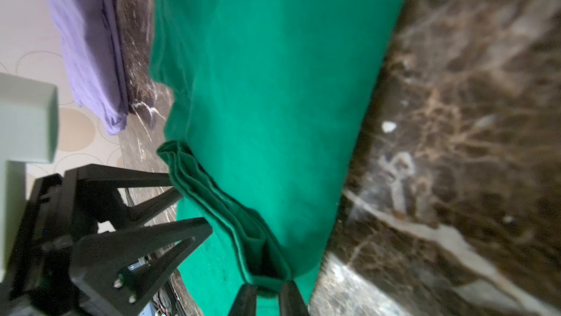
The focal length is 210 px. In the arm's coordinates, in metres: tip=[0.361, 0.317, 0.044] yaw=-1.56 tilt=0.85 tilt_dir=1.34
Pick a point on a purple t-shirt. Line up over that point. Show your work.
Purple t-shirt: at (91, 50)
Where the gripper would land: (298, 270)
Error right in the picture ≈ -0.347 m
Error up in the picture ≈ 0.144 m
Picture right, in the arm's axes = (cos(yaw), sin(yaw)) = (cos(-1.56), sin(-1.56)) = (0.011, -1.000)
Picture up, in the arm's axes = (-sin(yaw), cos(yaw)) = (1.000, 0.011)
Move = error right × picture right + error up × picture up = -0.347 × (0.011, -1.000) + 0.144 × (1.000, 0.011) = (0.140, 0.349) m
Target = tip + move = (0.361, 0.317) + (0.140, 0.349) = (0.501, 0.666) m
Distance to move = √(0.140² + 0.349²) = 0.376 m
Lined up already (within 0.02 m)? 0.376 ≥ 0.02, so no
